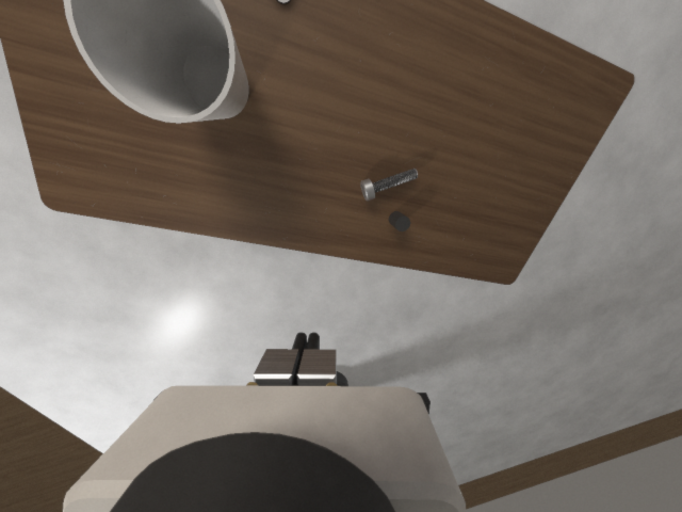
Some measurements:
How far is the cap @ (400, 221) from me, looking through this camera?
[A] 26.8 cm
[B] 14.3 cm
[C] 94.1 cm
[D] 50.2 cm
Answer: [A]
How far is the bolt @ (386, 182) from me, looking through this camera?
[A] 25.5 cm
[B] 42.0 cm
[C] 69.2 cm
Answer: [A]
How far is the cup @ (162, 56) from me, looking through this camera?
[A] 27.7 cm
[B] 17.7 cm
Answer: [B]
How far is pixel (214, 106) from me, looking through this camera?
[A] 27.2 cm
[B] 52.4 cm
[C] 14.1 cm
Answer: [C]
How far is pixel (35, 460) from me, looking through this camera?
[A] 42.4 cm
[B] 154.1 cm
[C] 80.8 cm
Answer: [B]
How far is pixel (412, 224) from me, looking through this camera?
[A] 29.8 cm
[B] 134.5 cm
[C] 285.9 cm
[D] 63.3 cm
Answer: [A]
